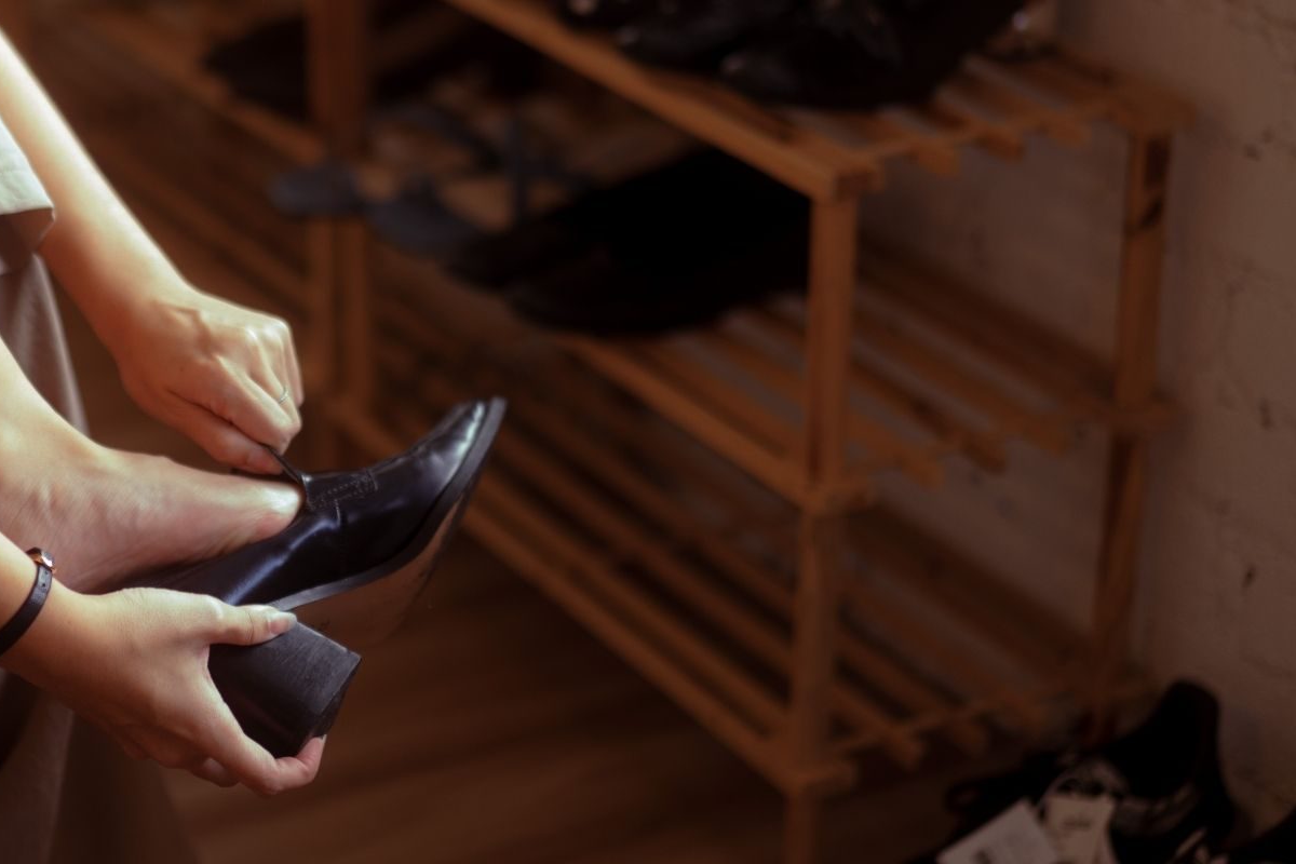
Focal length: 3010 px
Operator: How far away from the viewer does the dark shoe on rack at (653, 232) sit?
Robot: about 6.8 feet
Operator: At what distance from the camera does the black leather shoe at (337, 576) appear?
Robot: about 4.7 feet
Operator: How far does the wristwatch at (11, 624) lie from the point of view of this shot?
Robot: about 4.2 feet
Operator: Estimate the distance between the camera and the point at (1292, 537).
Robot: about 5.9 feet
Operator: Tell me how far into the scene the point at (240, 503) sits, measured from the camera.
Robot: about 4.6 feet
